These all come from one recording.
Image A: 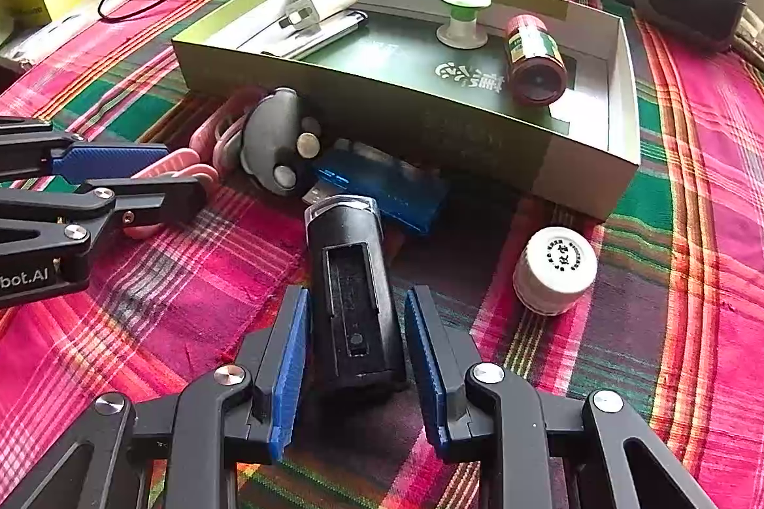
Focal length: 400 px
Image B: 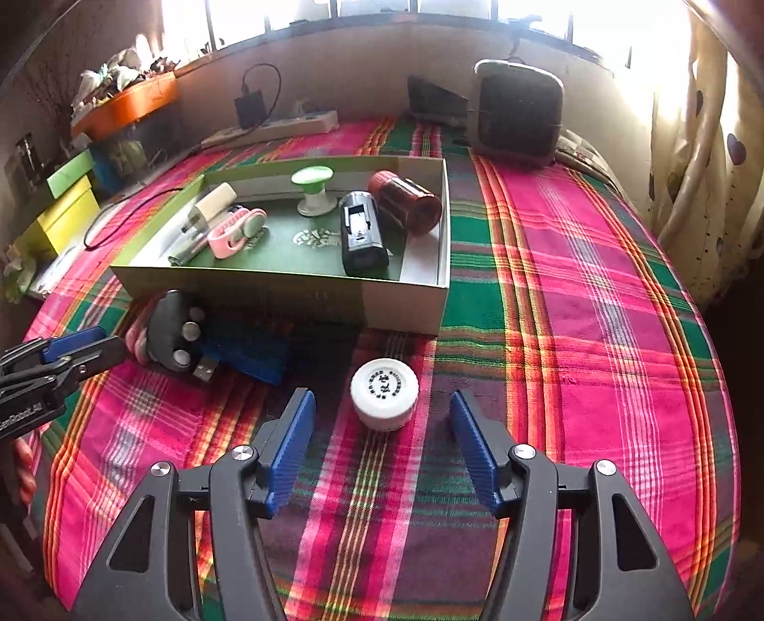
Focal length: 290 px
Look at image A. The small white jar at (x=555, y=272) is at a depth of 11.8 cm.
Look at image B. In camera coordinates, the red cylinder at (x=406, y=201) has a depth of 17.9 cm.
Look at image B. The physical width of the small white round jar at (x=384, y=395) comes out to 2.7 cm.
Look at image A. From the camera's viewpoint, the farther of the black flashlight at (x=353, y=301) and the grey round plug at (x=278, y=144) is the grey round plug.
